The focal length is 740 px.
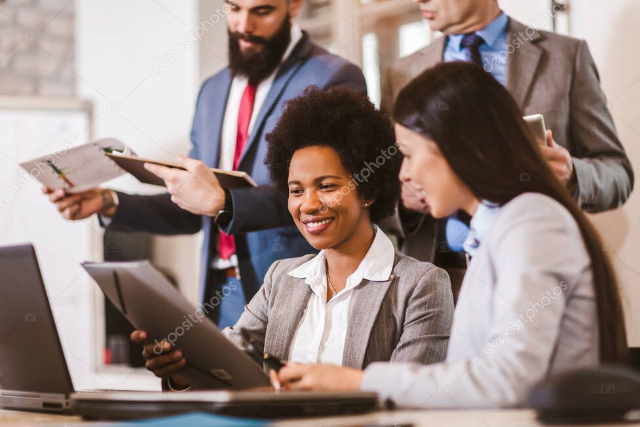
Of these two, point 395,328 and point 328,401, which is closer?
point 328,401

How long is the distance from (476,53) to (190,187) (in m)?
0.97

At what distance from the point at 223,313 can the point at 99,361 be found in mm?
1931

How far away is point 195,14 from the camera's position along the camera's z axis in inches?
160

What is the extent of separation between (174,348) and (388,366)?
0.58m

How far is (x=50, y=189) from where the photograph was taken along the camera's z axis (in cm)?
250

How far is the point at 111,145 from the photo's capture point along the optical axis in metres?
2.34

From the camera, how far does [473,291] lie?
1.24 m

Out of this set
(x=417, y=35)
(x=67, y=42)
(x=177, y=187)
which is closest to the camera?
(x=177, y=187)

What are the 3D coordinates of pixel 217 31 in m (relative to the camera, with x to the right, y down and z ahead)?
(-0.56, -0.99, 4.07)

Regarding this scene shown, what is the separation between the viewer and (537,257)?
3.73 ft

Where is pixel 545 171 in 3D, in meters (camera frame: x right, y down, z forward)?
(0.39, -0.07, 1.27)

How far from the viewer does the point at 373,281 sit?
5.67 feet

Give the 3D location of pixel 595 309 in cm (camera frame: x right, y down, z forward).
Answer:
(43, 15, 115)

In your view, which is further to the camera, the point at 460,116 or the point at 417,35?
the point at 417,35

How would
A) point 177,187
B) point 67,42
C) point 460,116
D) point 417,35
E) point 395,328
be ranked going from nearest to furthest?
point 460,116
point 395,328
point 177,187
point 417,35
point 67,42

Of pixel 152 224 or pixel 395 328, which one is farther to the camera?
pixel 152 224

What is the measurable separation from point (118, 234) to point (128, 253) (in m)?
0.13

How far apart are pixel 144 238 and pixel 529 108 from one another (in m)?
2.53

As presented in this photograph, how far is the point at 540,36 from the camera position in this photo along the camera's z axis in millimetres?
2290

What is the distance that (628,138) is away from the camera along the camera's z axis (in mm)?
2359

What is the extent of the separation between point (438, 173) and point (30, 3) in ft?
13.3

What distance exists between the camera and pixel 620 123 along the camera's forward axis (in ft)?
7.80
